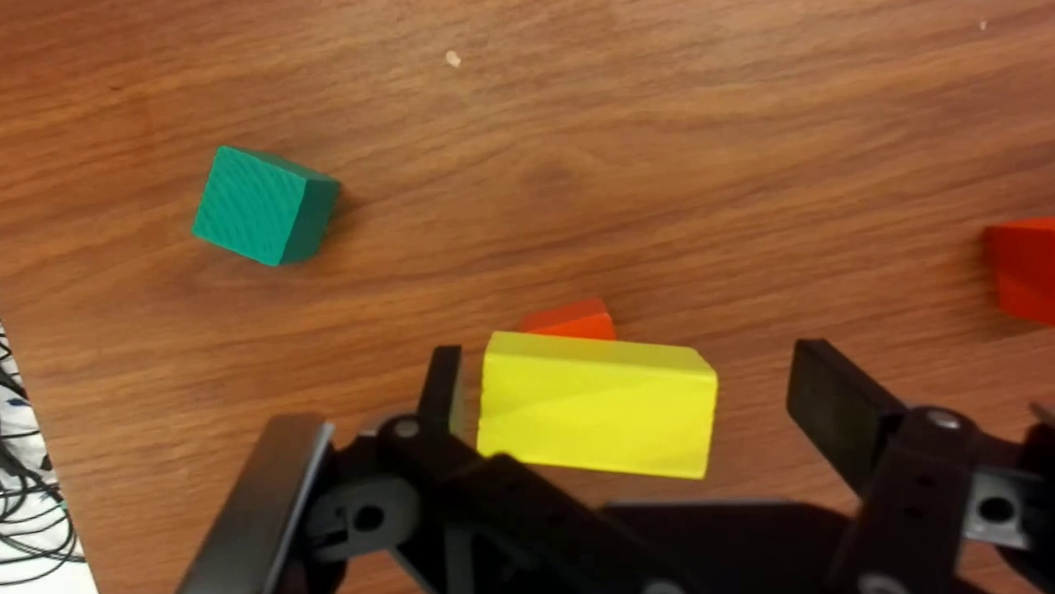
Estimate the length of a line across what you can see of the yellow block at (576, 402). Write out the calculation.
Physical size ~ 6.2 cm
Opposite edges: (482, 394), (713, 415)
Apparent size = sqrt((713 - 482)**2 + (415 - 394)**2) = 232 px
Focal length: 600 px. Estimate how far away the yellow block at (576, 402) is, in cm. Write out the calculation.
Depth = focal length * physical size / apparent size = 600 * 6.2 / 232 = 16.0 cm
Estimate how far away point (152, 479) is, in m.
0.24
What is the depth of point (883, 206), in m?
0.21
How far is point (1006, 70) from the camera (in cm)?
19.9
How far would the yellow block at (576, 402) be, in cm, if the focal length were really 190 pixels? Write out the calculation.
Depth = focal length * physical size / apparent size = 190 * 6.2 / 232 = 5.1 cm
